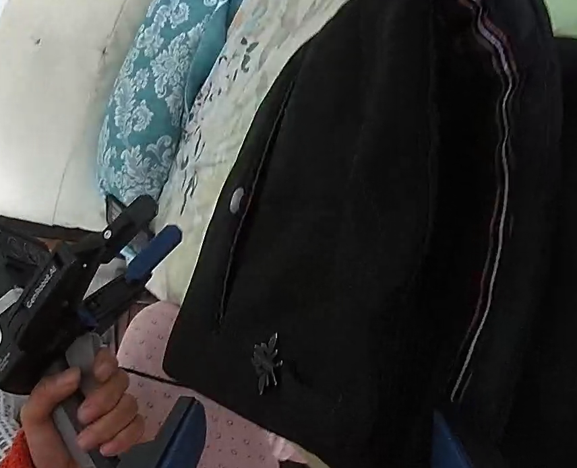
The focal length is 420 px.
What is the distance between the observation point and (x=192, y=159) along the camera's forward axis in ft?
2.05

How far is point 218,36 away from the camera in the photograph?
0.64 meters

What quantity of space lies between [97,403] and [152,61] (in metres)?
0.67

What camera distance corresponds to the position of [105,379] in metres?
0.26

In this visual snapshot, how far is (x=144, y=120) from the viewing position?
0.71 m

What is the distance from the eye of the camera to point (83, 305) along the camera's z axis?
271 mm

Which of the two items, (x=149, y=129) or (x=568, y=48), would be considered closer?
(x=568, y=48)

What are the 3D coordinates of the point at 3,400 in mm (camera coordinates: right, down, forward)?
(-752, 397, 829)

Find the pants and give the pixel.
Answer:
[370, 170]

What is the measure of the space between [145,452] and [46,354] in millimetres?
218

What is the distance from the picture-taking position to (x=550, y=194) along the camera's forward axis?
10.4 cm

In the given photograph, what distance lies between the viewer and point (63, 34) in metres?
0.81

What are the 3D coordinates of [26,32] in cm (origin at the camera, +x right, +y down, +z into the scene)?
(-63.5, -51.9, 78.2)

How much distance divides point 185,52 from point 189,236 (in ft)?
1.23

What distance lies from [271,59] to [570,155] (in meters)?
0.38

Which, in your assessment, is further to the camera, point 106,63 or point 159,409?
point 106,63

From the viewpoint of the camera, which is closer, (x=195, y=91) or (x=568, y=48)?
(x=568, y=48)

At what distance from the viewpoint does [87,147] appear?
0.88 metres
